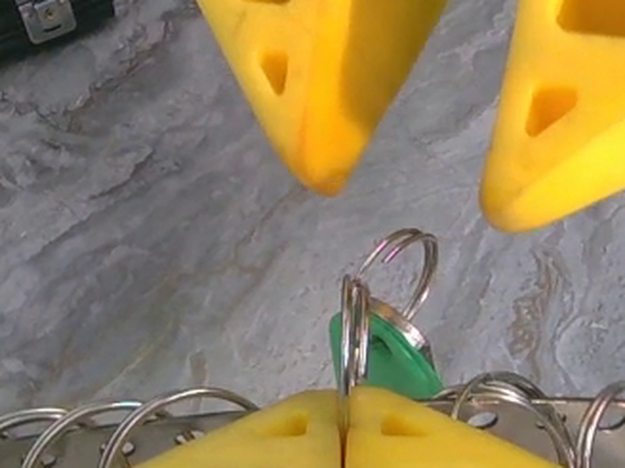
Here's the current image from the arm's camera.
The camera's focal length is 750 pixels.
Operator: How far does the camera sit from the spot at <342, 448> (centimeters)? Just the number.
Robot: 8
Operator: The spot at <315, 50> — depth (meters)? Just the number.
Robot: 0.09
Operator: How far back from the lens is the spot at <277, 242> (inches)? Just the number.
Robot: 13
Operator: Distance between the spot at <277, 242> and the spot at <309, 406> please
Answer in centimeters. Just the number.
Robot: 23
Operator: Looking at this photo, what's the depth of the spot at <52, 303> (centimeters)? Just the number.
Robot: 31
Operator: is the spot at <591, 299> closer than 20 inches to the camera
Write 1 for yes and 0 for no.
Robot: 1
